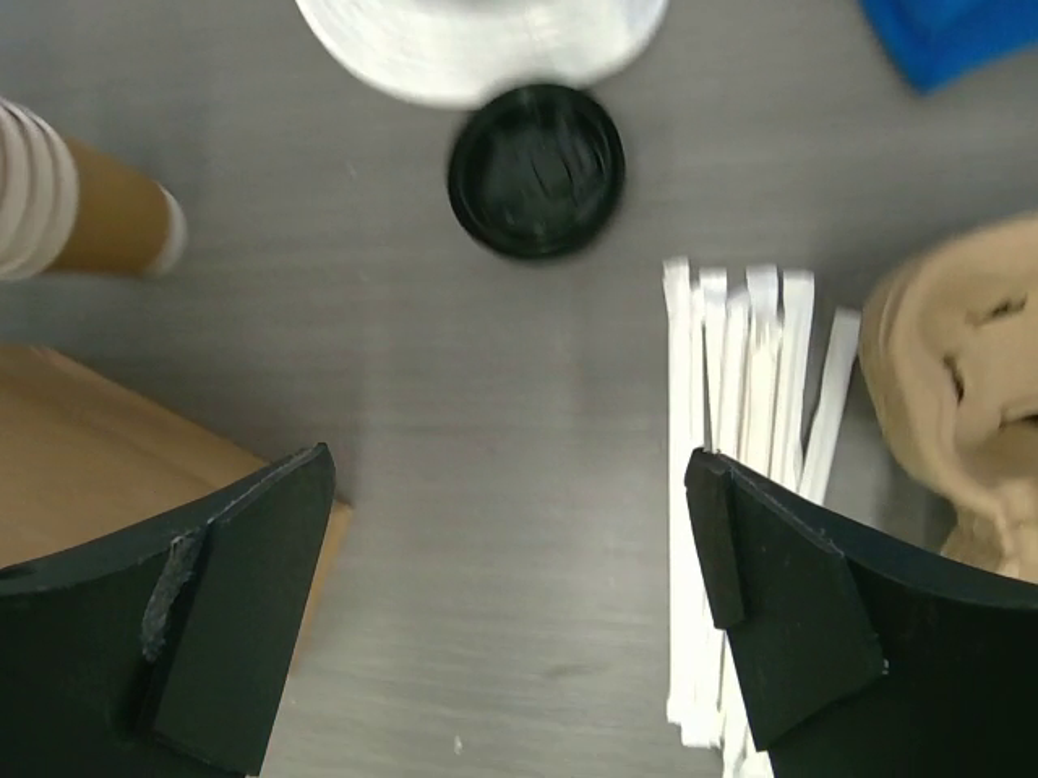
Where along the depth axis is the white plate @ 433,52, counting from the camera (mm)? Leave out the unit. 348
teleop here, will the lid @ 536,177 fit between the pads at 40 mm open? No.
